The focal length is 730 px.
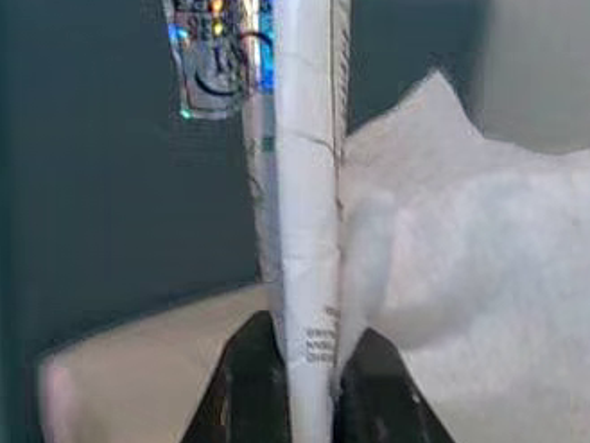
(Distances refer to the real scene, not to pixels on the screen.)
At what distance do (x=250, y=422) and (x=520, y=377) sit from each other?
64mm

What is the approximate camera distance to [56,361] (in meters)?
0.944

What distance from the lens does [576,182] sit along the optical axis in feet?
0.396

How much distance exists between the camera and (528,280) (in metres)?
0.122

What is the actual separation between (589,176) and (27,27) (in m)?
0.834

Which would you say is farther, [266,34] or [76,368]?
[76,368]

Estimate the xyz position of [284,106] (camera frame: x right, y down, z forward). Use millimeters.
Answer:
(-1, -13, 83)

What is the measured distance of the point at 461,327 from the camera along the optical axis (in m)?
0.119

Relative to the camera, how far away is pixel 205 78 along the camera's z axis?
0.100 metres

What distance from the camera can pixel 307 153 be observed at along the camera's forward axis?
0.271ft

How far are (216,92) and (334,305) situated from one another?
3.4 centimetres

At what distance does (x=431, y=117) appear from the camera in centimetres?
14.6

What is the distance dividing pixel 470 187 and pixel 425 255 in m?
0.014

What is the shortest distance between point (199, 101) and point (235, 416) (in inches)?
1.88

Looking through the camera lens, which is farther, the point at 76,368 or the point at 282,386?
the point at 76,368

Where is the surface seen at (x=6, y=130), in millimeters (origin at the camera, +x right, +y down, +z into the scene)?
(-351, -111, 857)

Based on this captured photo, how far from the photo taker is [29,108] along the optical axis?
2.827 ft

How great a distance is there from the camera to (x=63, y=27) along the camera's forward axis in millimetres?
864

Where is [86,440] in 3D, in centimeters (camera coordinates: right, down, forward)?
(-25.5, 26.8, 86.2)

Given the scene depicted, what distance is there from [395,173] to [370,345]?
0.048 m
